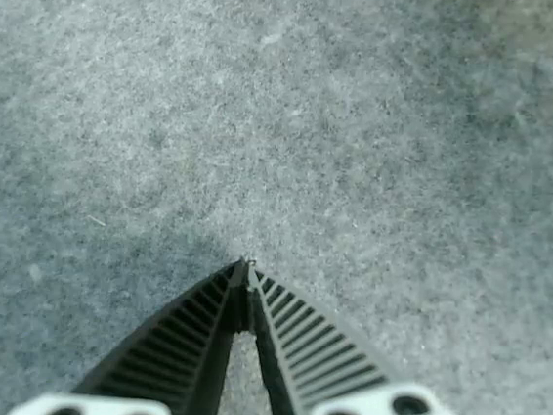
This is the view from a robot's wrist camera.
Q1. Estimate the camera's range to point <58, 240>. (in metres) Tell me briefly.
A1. The camera is 0.139m from point <58, 240>.

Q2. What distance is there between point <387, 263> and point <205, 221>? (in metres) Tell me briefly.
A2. About 0.058m.

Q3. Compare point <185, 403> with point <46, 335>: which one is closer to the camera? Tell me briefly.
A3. Point <185, 403>, it seems.

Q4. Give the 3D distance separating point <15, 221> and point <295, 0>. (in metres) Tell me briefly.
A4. They're about 0.115m apart.

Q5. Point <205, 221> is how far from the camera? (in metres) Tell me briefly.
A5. The depth is 0.138m.

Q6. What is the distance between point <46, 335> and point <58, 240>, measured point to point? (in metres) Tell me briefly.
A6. Roughly 0.029m.

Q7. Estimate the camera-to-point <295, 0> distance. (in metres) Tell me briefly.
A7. 0.145m from the camera.

